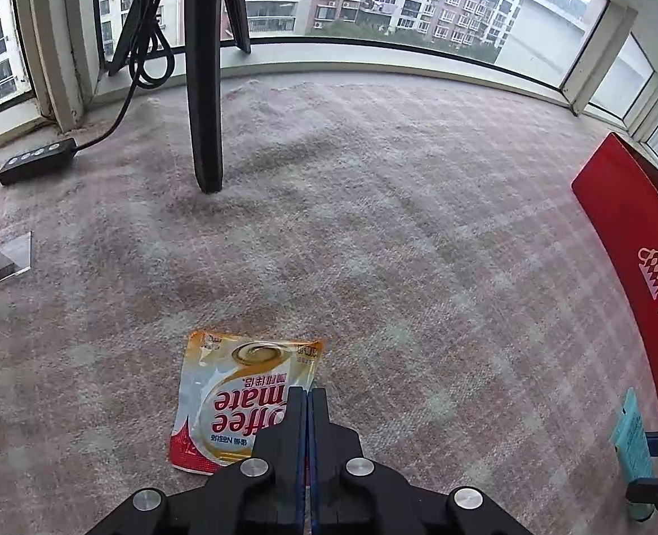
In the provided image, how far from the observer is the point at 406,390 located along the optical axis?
146 mm

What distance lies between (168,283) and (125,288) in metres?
0.022

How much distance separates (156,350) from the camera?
5.19 inches

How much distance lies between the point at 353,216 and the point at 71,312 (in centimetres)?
16.1

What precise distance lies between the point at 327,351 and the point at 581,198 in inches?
13.59

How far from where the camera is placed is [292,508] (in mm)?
61

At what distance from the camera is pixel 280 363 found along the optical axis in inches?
5.34

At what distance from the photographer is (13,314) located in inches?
4.74

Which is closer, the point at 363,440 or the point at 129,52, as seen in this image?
the point at 363,440

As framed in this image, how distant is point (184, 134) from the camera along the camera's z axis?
0.218 m

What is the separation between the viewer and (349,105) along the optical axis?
0.286 metres

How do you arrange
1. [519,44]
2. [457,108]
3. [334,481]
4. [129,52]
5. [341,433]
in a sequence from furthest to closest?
1. [519,44]
2. [457,108]
3. [129,52]
4. [341,433]
5. [334,481]

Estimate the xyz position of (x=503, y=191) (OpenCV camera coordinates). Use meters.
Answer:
(0.149, -0.068, 0.265)

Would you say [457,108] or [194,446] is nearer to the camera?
[194,446]

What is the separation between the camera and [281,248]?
17.7 cm

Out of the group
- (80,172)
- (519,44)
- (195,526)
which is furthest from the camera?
(519,44)

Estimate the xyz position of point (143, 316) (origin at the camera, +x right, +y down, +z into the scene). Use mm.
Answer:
(-83, 21, 139)

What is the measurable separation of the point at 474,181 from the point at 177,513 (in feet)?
0.927

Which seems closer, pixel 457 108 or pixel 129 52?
pixel 129 52

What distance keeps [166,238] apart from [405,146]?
195 millimetres

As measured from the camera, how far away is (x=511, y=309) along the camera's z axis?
19.0 centimetres

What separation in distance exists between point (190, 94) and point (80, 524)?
212 mm

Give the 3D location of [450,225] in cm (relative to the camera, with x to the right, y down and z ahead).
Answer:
(7.9, -2.8, 21.6)
